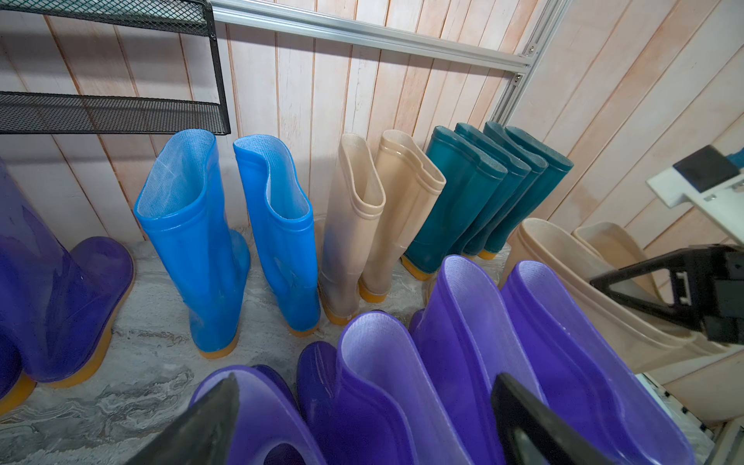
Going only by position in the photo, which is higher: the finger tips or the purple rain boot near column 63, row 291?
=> the purple rain boot near column 63, row 291
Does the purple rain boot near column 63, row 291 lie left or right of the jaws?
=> left
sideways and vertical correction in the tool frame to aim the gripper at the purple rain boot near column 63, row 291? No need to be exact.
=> left 0.37m; down 0.11m
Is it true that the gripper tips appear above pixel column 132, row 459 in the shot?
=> yes
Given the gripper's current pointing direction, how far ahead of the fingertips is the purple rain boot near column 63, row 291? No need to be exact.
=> 0.19m
